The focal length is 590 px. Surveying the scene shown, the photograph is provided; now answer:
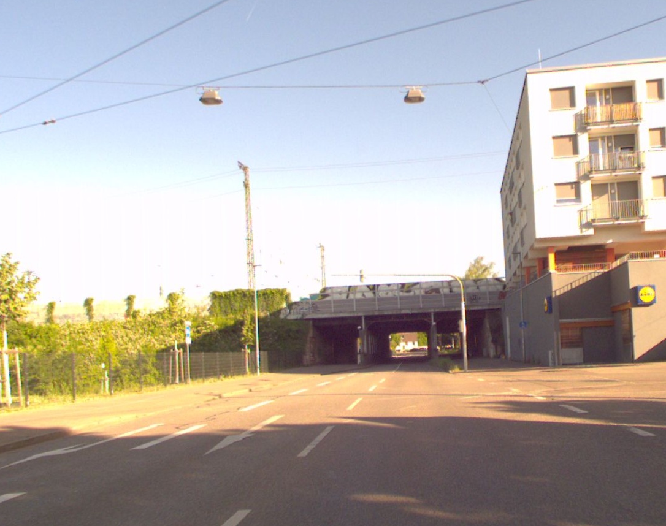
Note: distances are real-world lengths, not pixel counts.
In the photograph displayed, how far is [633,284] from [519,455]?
87.5 feet

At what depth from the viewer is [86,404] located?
2221 centimetres

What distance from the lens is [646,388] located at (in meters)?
16.0

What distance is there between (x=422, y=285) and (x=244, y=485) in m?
60.7

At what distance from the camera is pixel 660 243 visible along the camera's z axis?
36.4m

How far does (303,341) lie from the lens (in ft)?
210

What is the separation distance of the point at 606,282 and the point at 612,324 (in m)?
2.54

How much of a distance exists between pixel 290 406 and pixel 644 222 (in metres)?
26.2

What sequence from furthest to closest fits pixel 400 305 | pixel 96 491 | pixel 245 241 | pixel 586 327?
pixel 245 241
pixel 400 305
pixel 586 327
pixel 96 491

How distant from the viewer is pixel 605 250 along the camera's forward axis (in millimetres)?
35575

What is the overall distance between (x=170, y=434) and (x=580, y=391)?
1097 cm

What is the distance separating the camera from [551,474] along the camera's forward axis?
20.9ft

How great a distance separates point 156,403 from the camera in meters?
22.1

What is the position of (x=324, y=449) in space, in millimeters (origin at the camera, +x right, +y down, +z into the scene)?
(-92, 2840, 8986)

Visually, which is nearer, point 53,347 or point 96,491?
point 96,491

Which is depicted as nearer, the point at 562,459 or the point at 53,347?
the point at 562,459

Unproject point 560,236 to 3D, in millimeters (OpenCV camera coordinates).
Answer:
(13536, -1508, 33971)

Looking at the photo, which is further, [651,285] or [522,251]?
[522,251]

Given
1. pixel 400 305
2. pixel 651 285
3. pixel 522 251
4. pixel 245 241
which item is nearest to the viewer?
pixel 651 285

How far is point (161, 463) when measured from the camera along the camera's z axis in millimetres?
8978

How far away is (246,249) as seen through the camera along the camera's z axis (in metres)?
71.4

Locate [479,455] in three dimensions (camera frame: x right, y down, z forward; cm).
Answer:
(204, 261, 774)

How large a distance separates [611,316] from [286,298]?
4081 cm
